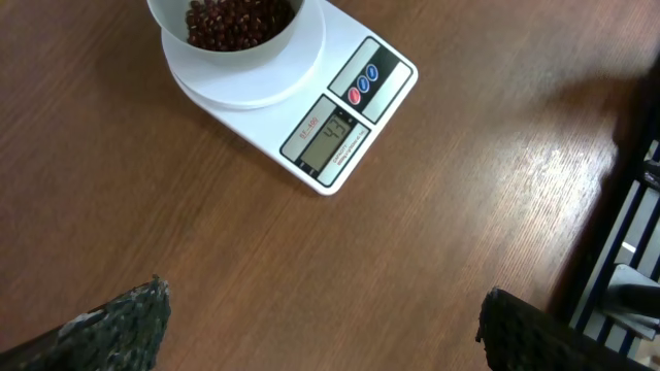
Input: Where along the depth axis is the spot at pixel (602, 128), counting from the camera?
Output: About 33 centimetres.
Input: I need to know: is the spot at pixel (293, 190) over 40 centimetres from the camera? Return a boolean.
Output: False
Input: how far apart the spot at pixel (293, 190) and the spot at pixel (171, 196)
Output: About 11 centimetres.
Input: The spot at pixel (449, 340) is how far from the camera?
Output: About 29 centimetres.
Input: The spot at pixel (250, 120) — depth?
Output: About 29 centimetres.
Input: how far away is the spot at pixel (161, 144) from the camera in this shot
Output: About 31 centimetres.
